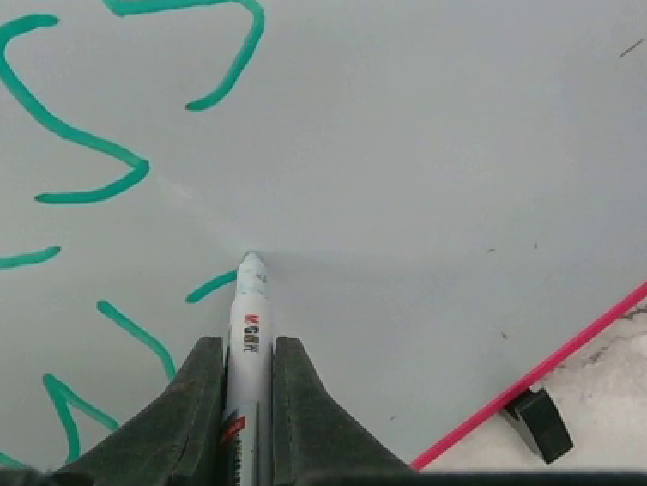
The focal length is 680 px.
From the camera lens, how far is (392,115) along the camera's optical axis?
0.581 feet

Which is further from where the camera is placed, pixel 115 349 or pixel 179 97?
pixel 115 349

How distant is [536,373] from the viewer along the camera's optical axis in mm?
257

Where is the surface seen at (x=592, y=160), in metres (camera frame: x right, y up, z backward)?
(0.083, 0.025, -0.213)

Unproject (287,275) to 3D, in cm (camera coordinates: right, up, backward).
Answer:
(-1.0, -0.9, -18.7)

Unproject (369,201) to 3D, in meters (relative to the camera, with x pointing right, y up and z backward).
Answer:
(0.012, 0.011, -0.187)

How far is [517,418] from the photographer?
256mm

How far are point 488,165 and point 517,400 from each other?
0.102 metres

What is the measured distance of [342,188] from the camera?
7.13 inches

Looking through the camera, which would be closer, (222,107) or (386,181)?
(222,107)

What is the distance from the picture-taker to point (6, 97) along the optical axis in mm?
138

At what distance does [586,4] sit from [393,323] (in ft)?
0.343

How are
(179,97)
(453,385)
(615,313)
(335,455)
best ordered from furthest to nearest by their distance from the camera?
(615,313) > (453,385) > (179,97) > (335,455)

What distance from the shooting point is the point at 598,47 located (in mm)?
193

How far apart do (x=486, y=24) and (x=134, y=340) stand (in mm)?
123

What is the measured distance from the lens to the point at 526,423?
248 millimetres

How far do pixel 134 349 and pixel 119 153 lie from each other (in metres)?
0.056

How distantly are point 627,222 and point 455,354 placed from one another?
0.240 ft

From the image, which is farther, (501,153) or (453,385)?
(453,385)

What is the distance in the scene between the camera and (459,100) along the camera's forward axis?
0.602 feet

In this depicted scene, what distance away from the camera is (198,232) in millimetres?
170

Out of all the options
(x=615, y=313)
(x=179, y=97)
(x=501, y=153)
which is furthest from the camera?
(x=615, y=313)
